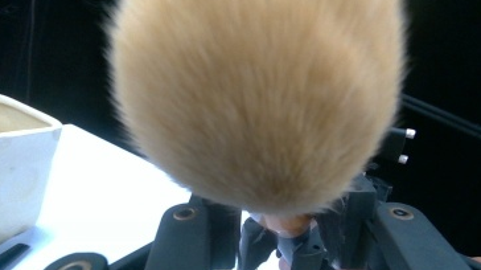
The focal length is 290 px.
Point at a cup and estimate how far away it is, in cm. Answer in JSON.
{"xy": [15, 133], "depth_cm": 20.8}
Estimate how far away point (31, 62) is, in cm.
105.5
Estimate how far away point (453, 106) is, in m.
0.868
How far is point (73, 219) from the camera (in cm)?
30.8
